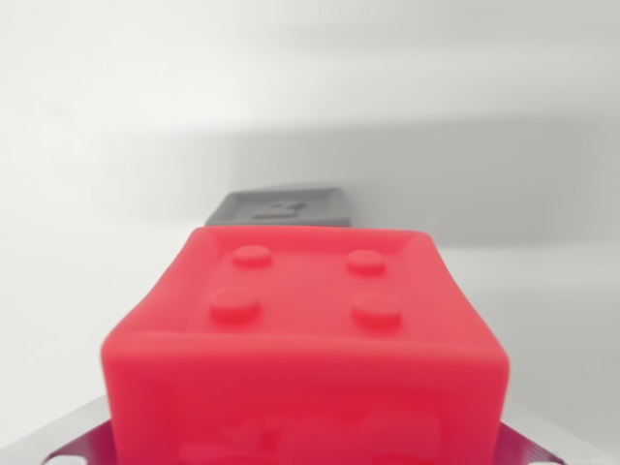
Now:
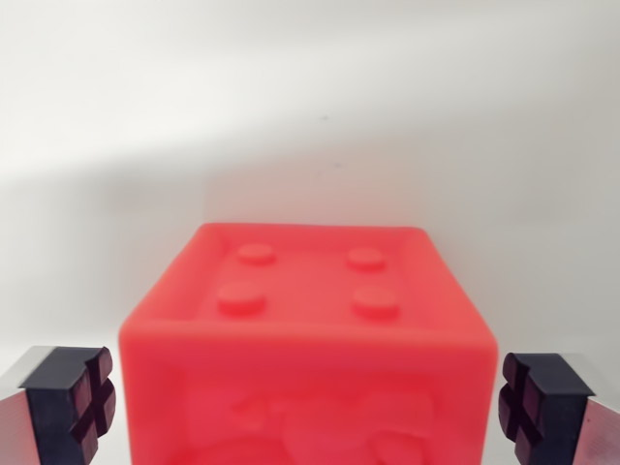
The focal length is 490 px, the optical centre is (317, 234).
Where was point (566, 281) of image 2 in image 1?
out of view
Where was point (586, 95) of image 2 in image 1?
out of view
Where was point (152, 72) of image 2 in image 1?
out of view
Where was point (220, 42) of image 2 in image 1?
out of view
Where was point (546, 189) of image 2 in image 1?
out of view
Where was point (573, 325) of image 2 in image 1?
out of view
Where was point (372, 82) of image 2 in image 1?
out of view
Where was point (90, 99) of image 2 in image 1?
out of view
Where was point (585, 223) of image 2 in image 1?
out of view
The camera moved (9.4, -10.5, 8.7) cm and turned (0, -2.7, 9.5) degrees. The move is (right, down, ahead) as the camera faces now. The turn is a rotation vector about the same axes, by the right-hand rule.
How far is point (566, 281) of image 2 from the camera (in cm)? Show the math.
In image 1: out of view, so can't triangulate
Depth ≈ 12.3 cm
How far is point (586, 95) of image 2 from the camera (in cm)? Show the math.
In image 1: out of view, so can't triangulate
Depth ≈ 11.0 cm
